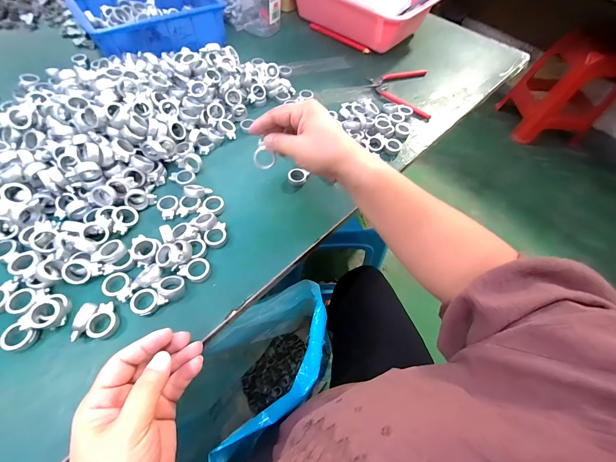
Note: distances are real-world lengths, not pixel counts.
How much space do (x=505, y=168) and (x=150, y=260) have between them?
1.743 metres

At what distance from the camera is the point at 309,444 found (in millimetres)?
211

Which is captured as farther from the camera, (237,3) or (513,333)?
(237,3)

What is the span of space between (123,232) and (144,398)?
0.646 ft

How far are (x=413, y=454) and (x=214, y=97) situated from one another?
48.5 centimetres

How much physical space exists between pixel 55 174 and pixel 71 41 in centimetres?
41.1

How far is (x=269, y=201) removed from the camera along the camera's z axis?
1.218 ft

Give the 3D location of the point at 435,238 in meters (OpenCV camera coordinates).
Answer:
(0.125, 0.007, 0.266)

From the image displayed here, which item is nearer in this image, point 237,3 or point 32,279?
point 32,279

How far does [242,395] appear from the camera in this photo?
0.680 metres

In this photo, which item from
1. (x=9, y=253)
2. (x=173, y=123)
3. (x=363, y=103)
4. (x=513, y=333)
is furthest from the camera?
(x=363, y=103)

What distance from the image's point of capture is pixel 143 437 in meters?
0.184

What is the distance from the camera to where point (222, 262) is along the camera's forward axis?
0.319 metres

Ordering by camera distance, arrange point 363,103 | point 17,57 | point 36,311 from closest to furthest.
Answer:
point 36,311 → point 363,103 → point 17,57

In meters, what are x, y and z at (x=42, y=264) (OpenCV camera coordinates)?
(-0.273, 0.035, 0.279)

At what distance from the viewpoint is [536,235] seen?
1456 millimetres

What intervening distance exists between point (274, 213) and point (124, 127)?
0.707ft

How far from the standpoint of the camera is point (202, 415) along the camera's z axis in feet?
1.590

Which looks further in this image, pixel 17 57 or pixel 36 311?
pixel 17 57

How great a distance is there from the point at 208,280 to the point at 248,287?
0.049 metres

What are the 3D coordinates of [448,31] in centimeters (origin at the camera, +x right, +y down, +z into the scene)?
(35.7, -50.6, 68.6)

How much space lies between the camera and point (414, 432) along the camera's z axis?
0.178 meters

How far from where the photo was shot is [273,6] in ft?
1.819
